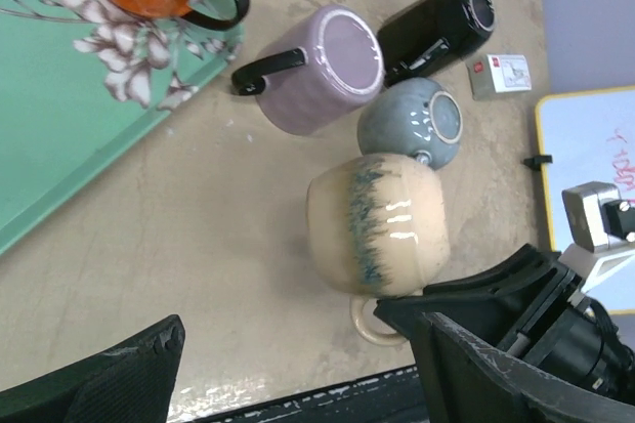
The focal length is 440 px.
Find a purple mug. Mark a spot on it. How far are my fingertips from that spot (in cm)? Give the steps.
Where the fingertips would meet: pixel (307, 322), depth ≈ 14.8 cm
Purple mug: pixel (320, 68), depth ≈ 33.7 cm
Forward = object depth − fingertip depth = 33.7 − 14.8 = 18.9 cm
Right of the fingertips ≈ 0.0 cm
Down from the fingertips ≈ -16.3 cm
Total distance = √(forward² + right² + down²) = √(18.9² + 0.0² + (-16.3)²) = 25.0 cm
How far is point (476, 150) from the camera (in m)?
0.619
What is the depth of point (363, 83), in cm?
36.2
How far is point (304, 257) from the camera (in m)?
0.417
